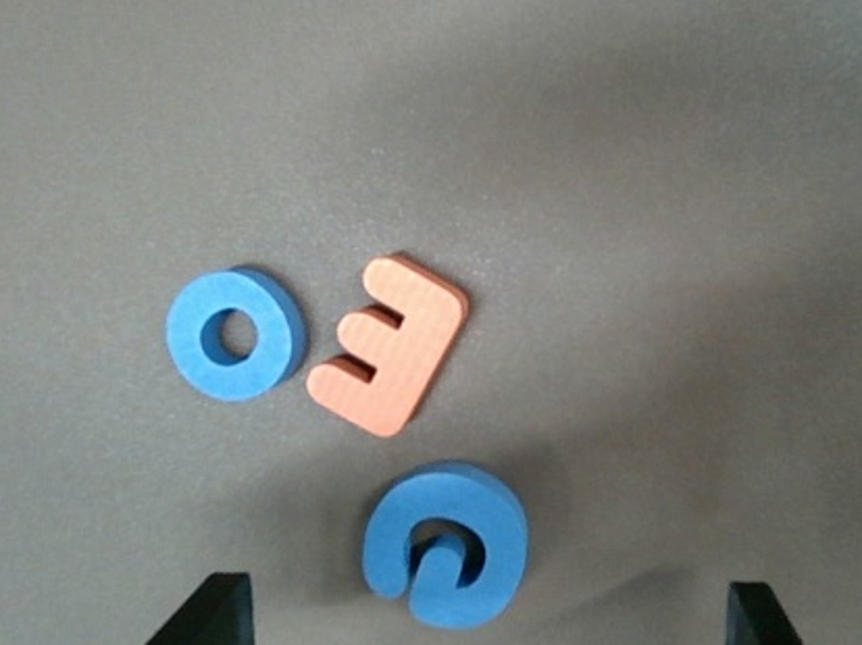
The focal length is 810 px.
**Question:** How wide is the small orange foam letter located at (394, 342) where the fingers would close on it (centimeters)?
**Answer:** Approximately 2.0 centimeters.

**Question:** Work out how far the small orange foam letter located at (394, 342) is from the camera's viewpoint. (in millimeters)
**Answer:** Approximately 152 millimeters.

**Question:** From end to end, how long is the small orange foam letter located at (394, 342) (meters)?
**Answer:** Approximately 0.032 meters.

